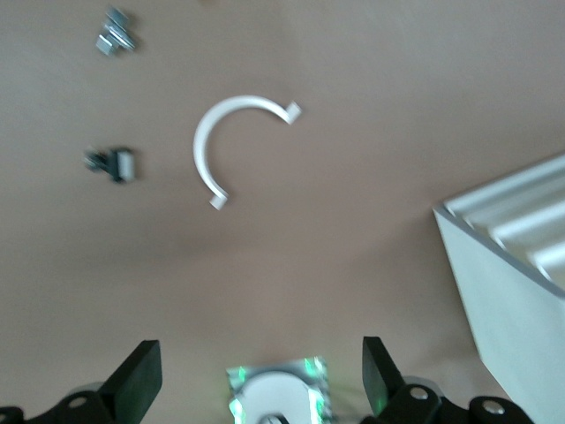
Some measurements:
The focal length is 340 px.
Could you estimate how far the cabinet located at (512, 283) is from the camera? about 0.400 metres
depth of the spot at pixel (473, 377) about 0.689 metres
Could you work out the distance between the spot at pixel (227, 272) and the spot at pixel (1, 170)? about 0.374 metres
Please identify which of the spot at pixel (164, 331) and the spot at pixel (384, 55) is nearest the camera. the spot at pixel (384, 55)
